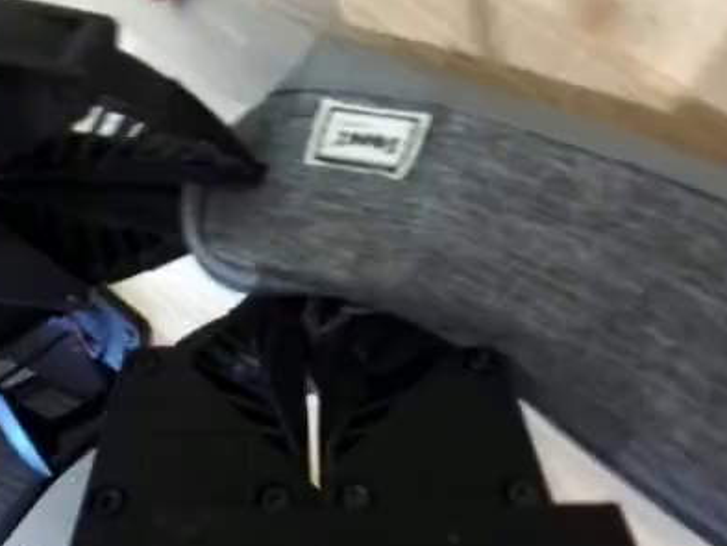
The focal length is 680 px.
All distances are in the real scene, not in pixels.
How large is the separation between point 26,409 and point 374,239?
1.498m

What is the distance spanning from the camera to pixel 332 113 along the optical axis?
20.3 centimetres

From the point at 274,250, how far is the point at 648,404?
0.323ft

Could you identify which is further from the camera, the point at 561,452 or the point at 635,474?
the point at 561,452

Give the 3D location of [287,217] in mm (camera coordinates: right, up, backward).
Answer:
(-22, 16, -193)

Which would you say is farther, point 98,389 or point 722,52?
point 98,389

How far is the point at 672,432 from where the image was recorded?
15.3 centimetres

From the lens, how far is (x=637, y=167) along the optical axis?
0.172 m

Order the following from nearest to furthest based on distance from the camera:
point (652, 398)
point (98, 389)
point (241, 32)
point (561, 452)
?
point (652, 398) < point (241, 32) < point (561, 452) < point (98, 389)

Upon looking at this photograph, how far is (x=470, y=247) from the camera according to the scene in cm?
17.3

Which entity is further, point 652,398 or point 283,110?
point 283,110

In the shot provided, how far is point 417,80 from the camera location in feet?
0.650

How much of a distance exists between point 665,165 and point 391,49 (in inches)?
3.79

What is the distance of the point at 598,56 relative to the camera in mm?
194

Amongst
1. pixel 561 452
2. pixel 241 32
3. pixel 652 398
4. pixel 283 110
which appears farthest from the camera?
pixel 561 452

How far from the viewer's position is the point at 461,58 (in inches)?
8.44

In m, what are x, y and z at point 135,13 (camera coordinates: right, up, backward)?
(-0.097, 0.110, -0.279)

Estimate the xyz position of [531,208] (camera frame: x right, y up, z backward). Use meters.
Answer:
(0.042, 0.016, -0.174)

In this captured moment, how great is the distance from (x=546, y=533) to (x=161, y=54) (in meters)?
0.253

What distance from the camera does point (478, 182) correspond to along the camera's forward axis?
0.587 feet

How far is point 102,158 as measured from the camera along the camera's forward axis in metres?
0.191

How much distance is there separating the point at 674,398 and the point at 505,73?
107mm

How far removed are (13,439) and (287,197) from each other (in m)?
1.545
